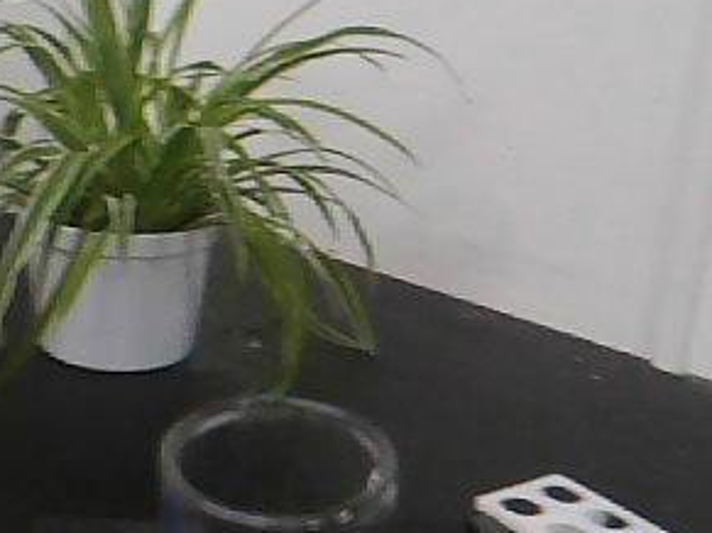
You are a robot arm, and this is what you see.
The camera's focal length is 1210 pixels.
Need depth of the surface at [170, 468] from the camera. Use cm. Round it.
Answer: It's roughly 10 centimeters from the lens.
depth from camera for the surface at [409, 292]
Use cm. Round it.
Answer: The camera is 131 centimeters from the surface at [409, 292].
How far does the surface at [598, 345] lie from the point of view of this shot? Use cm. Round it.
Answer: 121 centimeters.
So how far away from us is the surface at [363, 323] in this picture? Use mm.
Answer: Approximately 1139 millimeters.
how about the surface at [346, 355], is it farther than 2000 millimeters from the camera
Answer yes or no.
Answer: No.
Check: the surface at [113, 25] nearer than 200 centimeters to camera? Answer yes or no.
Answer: Yes.
